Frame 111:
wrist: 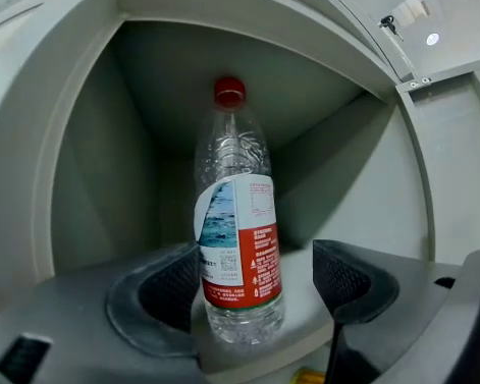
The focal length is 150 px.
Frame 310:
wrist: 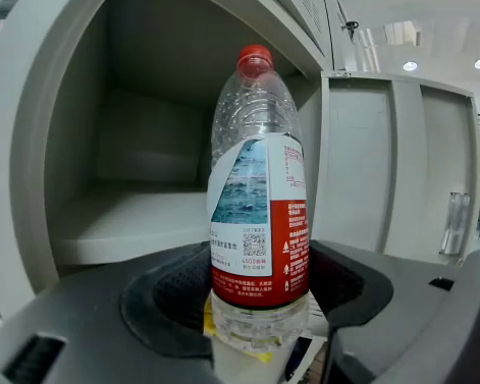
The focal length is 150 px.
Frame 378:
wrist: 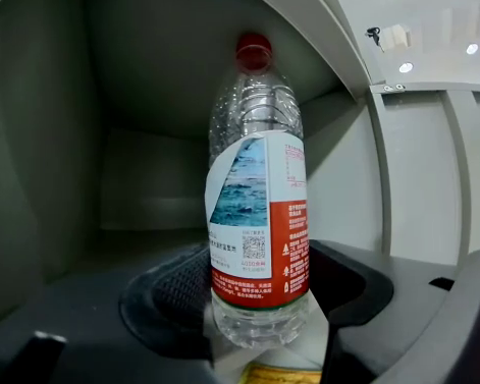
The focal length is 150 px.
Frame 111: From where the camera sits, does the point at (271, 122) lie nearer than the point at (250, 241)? No
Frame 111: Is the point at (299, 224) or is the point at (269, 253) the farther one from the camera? point at (299, 224)
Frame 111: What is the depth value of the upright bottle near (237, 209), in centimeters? 9.7
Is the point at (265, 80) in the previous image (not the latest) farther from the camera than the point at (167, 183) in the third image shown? No
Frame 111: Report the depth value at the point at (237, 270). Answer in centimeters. 9.3
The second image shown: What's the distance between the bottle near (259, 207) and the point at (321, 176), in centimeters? 14.6
